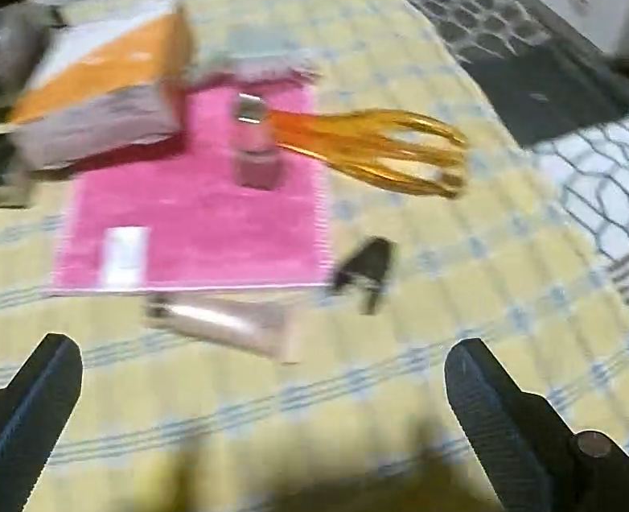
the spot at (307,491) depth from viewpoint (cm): 19.8
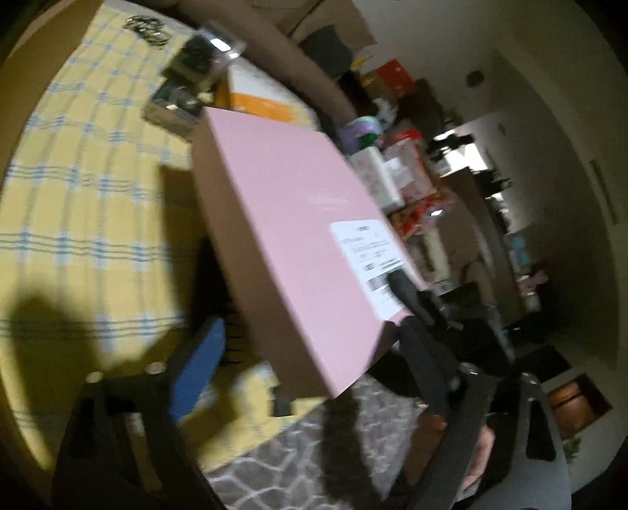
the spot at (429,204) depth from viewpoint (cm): 55.8
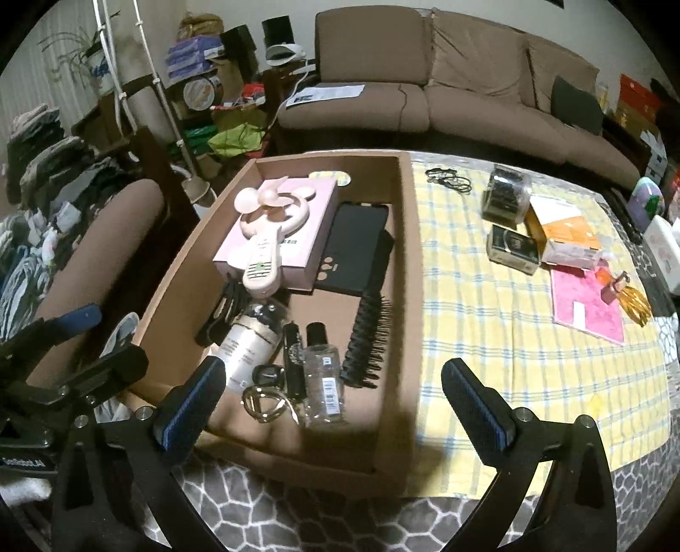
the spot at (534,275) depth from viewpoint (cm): 27.6
